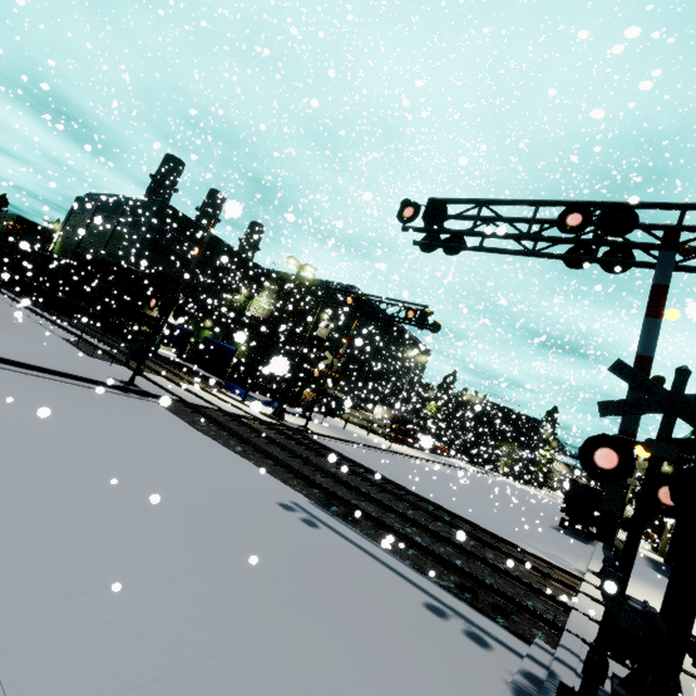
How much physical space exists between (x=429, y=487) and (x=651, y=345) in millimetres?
18707

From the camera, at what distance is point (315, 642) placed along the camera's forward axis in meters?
5.15

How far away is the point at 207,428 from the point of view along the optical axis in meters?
14.9

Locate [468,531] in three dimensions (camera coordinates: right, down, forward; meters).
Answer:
(4.16, 6.32, 13.75)

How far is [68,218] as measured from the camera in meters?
57.4

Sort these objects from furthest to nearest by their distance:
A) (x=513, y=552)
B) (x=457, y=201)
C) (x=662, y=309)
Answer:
(x=513, y=552) → (x=457, y=201) → (x=662, y=309)

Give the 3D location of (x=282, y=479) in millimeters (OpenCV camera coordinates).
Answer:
(-1970, 4006, 12201)

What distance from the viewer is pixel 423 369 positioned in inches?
2564

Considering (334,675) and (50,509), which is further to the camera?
(50,509)

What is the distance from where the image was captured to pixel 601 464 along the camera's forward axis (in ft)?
20.0

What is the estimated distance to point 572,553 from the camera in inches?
789

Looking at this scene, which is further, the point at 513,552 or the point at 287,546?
the point at 513,552

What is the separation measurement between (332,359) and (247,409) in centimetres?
603

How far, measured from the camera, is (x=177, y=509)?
741 cm

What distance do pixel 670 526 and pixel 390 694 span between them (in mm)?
43605

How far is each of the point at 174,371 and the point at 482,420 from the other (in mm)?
62012

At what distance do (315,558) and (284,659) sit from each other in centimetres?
305

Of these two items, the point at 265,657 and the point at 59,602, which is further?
the point at 265,657

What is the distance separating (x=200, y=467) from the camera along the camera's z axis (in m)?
10.4

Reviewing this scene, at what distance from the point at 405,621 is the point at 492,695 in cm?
154

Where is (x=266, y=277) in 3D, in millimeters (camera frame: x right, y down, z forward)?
(-11201, -9644, 55538)

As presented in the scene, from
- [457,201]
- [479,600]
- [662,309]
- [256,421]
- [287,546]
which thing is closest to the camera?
[662,309]

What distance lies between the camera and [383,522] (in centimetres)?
1085
